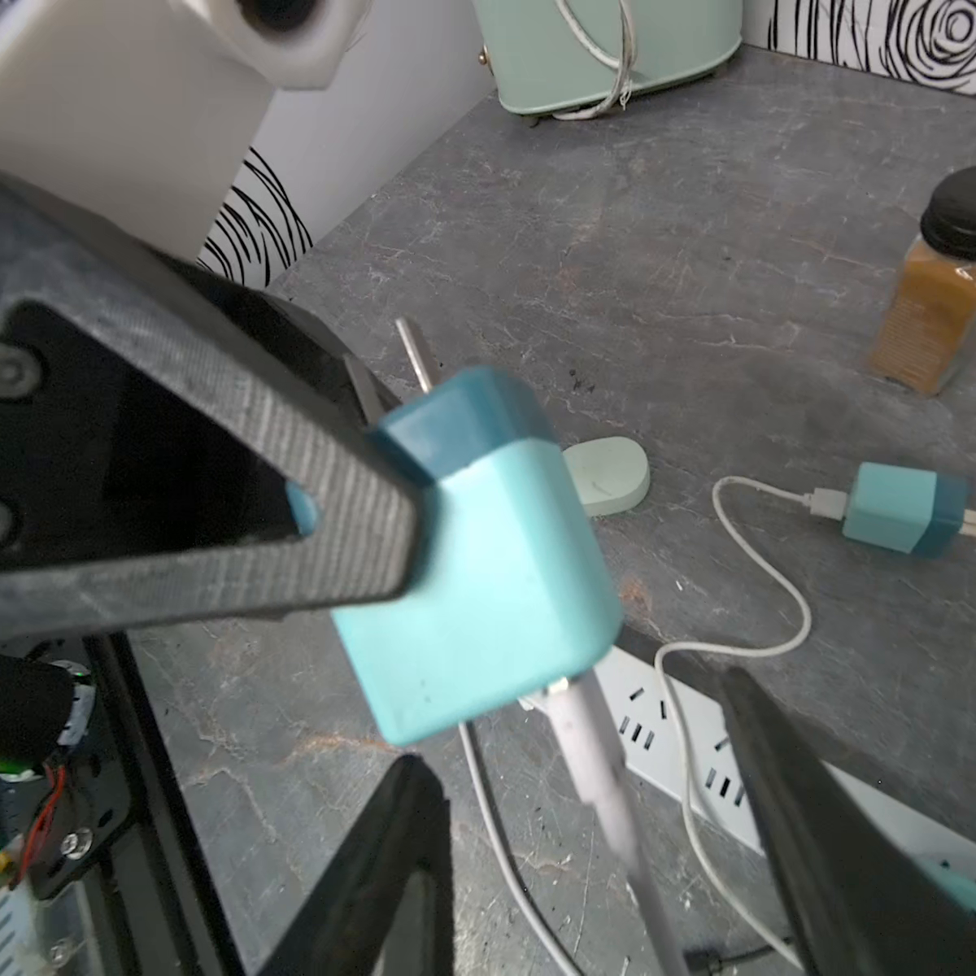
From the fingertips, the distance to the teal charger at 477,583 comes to 1.6 inches.
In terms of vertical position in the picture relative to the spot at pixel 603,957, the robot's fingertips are further up.
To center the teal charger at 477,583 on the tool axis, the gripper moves 0.6 inches left and 1.4 inches up.
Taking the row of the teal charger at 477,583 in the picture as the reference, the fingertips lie below it.
